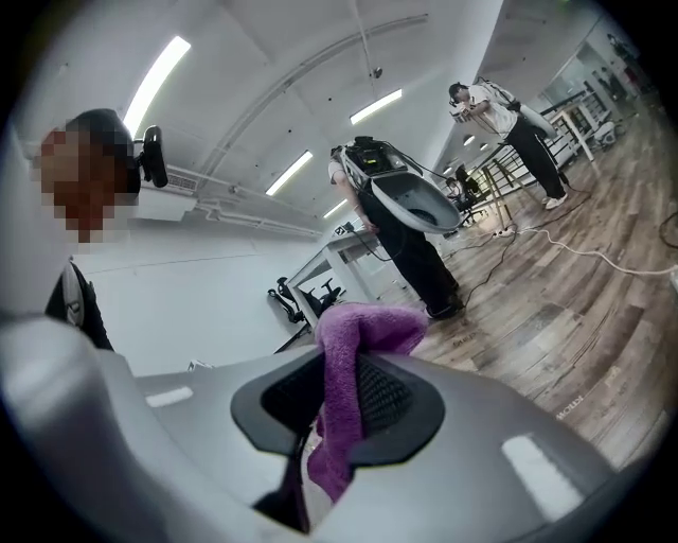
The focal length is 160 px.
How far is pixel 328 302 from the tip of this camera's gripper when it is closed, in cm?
223.5

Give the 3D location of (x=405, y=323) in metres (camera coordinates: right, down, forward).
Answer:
(0.043, 0.041, 0.105)

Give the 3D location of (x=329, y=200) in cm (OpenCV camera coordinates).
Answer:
(-47.8, -232.2, 548.8)

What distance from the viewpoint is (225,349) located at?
1.758 m

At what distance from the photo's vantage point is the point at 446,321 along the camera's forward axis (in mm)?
803

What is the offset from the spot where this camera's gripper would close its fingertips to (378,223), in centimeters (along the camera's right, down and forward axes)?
(20.6, -29.3, 76.8)

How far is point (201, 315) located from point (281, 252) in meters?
2.645

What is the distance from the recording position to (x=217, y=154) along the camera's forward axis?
1.819 meters

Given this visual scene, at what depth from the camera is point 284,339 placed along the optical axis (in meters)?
2.680

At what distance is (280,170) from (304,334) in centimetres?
370.2

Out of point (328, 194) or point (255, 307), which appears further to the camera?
point (328, 194)

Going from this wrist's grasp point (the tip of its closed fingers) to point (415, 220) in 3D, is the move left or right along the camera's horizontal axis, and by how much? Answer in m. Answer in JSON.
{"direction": "right", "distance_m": 0.269}

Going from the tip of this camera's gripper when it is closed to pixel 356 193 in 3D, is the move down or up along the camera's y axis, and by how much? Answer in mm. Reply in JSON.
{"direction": "up", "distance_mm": 483}

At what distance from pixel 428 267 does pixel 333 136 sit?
4.011m

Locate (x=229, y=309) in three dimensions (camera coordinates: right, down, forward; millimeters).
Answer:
(-1785, 676, 2162)

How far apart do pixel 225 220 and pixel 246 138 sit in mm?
1539

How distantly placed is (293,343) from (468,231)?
3688mm

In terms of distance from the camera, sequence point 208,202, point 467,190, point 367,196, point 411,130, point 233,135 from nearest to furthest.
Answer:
point 367,196
point 233,135
point 208,202
point 467,190
point 411,130

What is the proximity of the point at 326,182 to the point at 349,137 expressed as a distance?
5.434 feet

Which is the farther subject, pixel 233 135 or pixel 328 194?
pixel 328 194

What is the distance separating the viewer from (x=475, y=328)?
0.599 meters

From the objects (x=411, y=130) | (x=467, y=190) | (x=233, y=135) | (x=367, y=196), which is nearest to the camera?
(x=367, y=196)

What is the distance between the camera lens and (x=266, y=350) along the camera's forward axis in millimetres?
2273

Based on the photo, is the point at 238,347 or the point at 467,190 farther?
the point at 467,190

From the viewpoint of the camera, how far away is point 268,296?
2989 millimetres

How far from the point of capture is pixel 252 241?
11.362 feet

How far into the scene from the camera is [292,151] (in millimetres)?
3050
